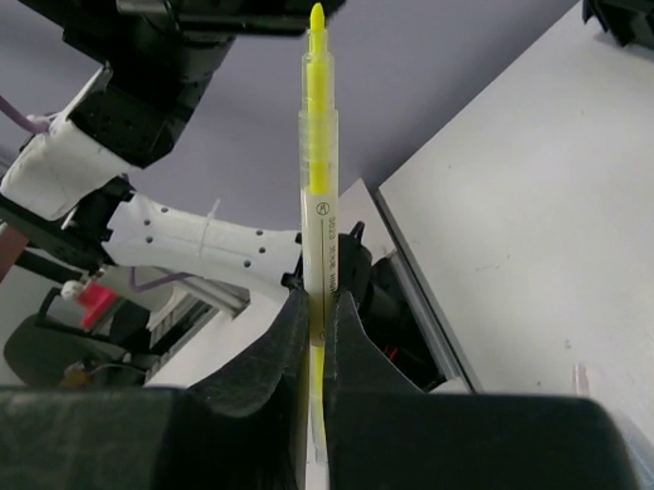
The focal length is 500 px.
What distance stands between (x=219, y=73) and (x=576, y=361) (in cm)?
53.8

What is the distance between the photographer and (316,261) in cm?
13.6

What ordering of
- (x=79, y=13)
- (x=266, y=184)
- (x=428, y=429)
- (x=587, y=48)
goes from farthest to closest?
(x=266, y=184), (x=587, y=48), (x=79, y=13), (x=428, y=429)

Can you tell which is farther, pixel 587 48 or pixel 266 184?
pixel 266 184

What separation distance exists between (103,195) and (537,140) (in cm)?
46.8

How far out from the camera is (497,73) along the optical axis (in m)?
0.710

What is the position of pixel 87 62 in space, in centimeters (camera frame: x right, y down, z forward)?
(-29.8, -22.8, 61.6)

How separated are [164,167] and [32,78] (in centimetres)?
19.2

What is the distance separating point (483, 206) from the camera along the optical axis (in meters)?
0.560

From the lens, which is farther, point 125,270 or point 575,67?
point 125,270

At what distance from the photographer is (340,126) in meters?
0.723

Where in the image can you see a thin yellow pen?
[316, 192]

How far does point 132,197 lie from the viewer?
49.5cm

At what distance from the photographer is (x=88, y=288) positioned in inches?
53.33

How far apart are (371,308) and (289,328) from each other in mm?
397

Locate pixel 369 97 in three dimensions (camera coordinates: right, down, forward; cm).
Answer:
(6.1, -21.2, 70.4)

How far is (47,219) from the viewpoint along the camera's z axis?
1.466ft

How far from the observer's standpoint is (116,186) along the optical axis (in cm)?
49.2
